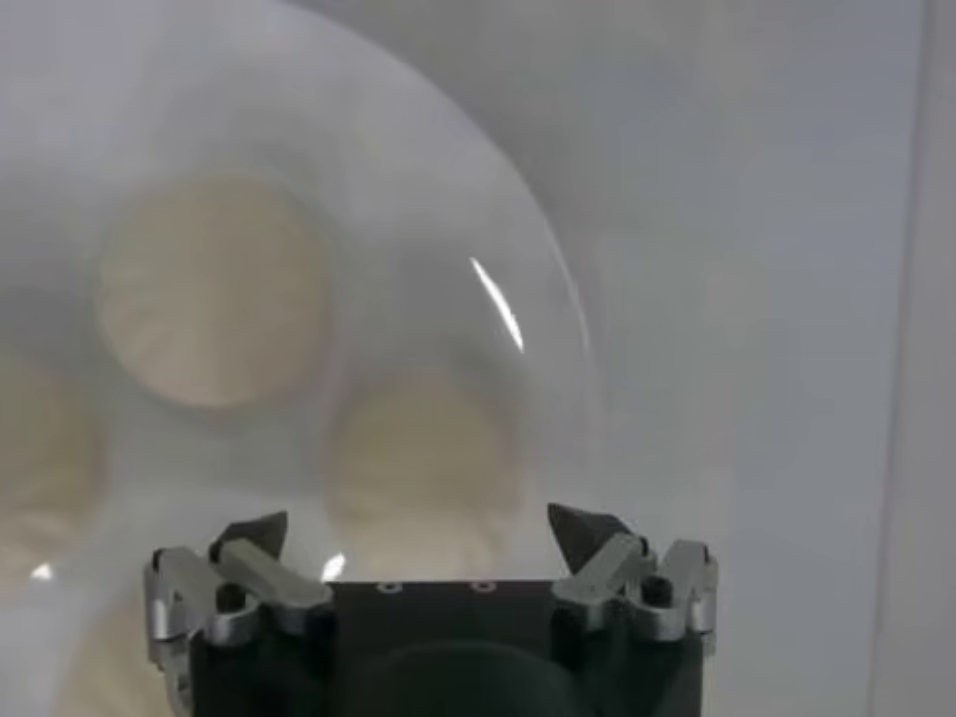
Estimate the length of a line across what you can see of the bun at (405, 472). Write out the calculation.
Real size ≈ 7.8 cm
Edge pixels: (330, 472), (517, 472)
Size in the image = 517 − 330 = 187 px
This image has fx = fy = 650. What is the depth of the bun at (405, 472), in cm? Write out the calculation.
Depth = focal length × real size ÷ size in the image = 650 × 7.8 ÷ 187 = 27.1 cm
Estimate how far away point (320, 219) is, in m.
0.243
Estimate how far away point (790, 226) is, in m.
0.322
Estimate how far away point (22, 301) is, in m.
0.217
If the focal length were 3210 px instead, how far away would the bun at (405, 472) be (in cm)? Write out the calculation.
Depth = focal length × real size ÷ size in the image = 3210 × 7.8 ÷ 187 = 133.9 cm
